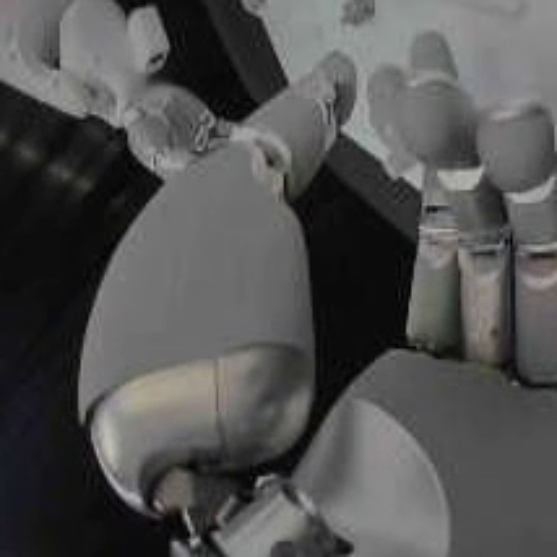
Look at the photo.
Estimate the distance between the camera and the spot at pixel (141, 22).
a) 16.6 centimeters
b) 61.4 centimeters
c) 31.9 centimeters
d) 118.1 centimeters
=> c
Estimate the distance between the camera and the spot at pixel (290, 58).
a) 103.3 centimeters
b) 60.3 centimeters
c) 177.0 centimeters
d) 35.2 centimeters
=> d
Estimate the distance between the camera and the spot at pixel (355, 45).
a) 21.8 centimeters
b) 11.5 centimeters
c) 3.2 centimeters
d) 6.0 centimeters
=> a
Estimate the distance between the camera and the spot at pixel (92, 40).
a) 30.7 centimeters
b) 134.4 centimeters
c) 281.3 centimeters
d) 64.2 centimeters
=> a
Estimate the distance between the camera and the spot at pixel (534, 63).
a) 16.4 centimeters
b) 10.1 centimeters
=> b
